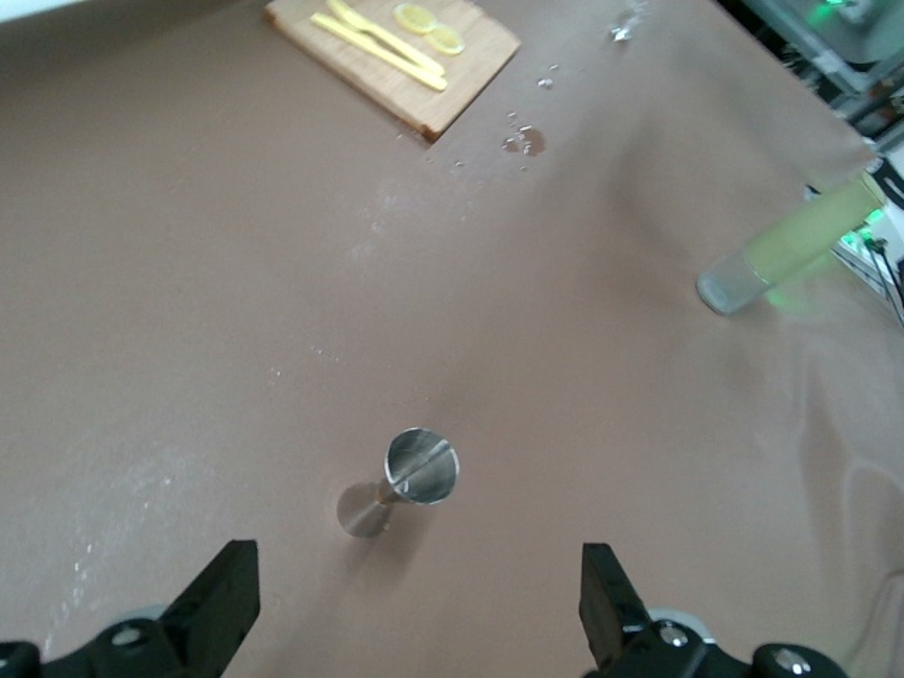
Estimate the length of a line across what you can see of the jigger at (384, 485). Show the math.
Actual size ≈ 10.2 cm
Endpoints: (337, 511), (453, 449)
Size in the image = √((453 - 337)² + (511 - 449)²) = 132 px
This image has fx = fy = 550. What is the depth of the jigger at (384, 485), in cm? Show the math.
Depth = focal length × actual size / size in the image = 550 × 10.2 / 132 = 42.5 cm
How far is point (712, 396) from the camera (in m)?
0.677
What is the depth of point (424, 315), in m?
0.533
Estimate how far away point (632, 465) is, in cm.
56.3
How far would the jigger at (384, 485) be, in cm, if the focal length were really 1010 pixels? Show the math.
Depth = focal length × actual size / size in the image = 1010 × 10.2 / 132 = 78.0 cm
